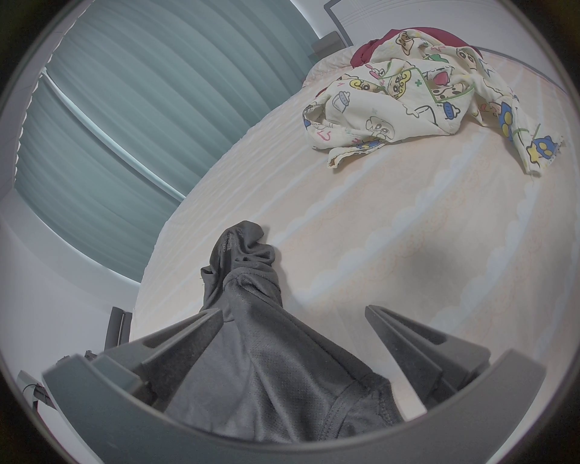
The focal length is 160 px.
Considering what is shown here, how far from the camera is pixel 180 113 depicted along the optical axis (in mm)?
837

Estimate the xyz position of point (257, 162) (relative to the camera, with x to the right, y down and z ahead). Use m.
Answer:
(-0.082, -0.179, 0.380)

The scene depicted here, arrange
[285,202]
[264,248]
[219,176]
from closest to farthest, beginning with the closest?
[264,248], [285,202], [219,176]

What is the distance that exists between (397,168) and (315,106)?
0.472ft

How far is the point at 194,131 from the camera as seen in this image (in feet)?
3.156

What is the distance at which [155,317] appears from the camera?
32.3 cm

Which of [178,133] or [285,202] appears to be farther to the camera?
[178,133]

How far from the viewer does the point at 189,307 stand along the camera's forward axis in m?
0.232

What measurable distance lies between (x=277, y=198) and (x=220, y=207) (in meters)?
0.202

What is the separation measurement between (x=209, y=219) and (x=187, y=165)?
3.603 ft

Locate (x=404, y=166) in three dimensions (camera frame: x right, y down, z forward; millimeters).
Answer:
(119, -68, 131)

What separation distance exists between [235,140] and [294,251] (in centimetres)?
130.3

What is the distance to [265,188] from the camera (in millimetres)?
275

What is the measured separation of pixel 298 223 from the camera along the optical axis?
181mm

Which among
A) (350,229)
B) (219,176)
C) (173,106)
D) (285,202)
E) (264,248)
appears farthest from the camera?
(173,106)

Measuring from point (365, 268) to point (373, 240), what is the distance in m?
0.025

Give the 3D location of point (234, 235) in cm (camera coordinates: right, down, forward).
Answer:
(-6.5, 0.4, 17.8)

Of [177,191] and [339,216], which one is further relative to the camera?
[177,191]

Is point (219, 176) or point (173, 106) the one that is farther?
point (173, 106)

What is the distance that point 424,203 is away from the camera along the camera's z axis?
0.105 meters

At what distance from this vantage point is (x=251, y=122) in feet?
3.515

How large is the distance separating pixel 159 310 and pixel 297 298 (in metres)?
0.433

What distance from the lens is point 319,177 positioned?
0.201 m
